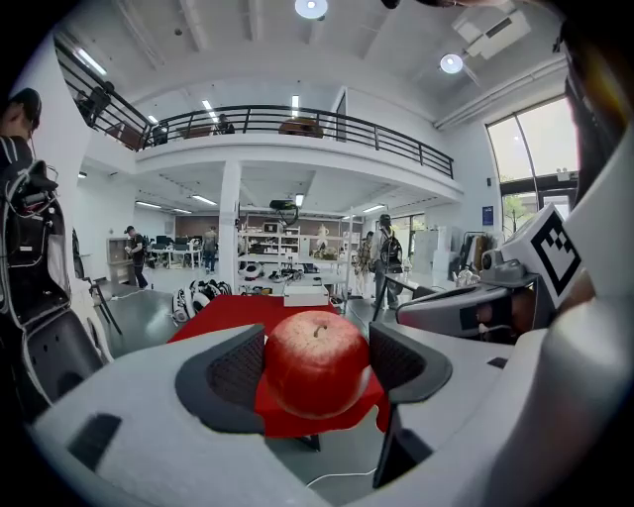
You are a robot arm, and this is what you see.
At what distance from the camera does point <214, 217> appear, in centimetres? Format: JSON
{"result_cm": 561}
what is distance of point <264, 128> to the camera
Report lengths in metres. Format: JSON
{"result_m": 2.23}
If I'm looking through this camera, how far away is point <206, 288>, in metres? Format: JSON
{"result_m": 1.81}
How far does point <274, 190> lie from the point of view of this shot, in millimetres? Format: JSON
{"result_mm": 4416}
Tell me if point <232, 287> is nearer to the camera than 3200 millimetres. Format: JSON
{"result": true}
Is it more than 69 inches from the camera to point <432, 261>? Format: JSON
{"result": true}
